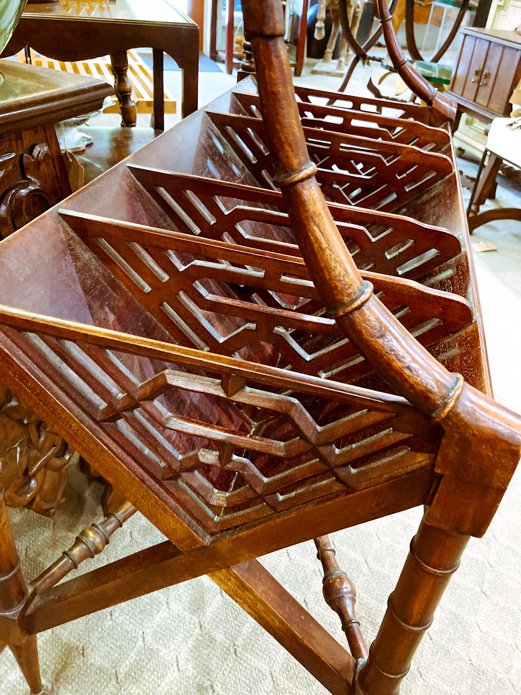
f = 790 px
### Actual length of the bamboo style ring joint seen at (352, 304), please. Use mm.
around 37 mm

### Could you estimate how far the bamboo style ring joint seen at (352, 304) is from the camera? Use mm.
around 567 mm

### What distance is the angled book trough divider seen at (342, 162) from the camera at? Use mm.
around 1158 mm

